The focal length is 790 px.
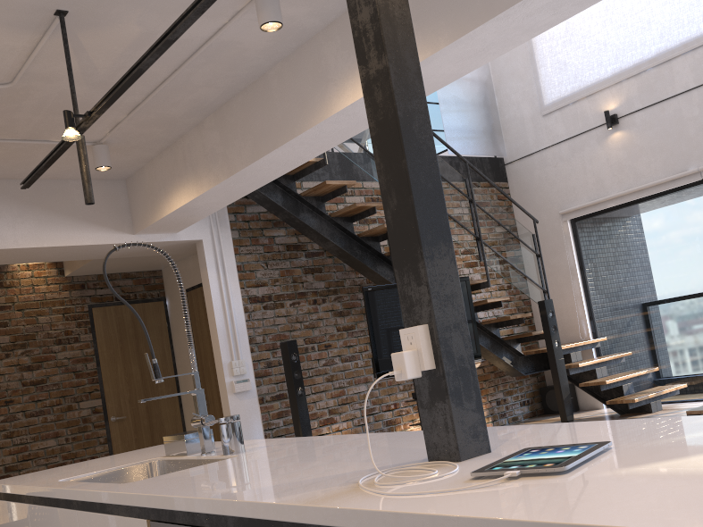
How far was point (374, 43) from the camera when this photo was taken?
69.3 inches

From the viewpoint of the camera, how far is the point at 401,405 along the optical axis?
7.52 meters

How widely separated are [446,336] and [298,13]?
8.84ft

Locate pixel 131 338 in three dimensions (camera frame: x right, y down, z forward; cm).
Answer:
(-218, 75, 790)

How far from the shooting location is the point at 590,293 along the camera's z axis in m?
8.36

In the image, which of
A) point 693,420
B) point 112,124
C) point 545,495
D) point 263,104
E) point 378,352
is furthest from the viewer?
point 378,352

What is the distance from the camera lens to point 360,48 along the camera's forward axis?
1799mm

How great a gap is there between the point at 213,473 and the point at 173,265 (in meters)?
0.99

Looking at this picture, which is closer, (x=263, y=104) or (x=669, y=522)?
(x=669, y=522)

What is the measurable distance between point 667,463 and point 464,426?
1.64ft

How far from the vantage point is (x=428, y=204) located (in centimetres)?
172

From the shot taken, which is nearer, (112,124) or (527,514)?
(527,514)

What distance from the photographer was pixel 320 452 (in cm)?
229

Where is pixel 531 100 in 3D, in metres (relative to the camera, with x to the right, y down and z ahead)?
(1.98, -1.79, 8.77)

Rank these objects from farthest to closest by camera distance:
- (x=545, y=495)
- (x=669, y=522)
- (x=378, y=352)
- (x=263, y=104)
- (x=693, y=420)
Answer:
(x=378, y=352) > (x=263, y=104) > (x=693, y=420) > (x=545, y=495) > (x=669, y=522)

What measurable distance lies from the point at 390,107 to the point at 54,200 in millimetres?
4819

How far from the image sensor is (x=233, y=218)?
22.4 feet

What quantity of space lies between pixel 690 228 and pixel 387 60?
21.4ft

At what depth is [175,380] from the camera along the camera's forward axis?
808 centimetres

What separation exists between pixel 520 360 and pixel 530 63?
3279 mm

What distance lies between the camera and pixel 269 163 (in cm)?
486

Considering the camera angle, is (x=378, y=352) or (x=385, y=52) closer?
(x=385, y=52)

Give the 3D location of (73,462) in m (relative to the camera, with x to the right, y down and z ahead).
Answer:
(-2.58, 1.85, 7.34)
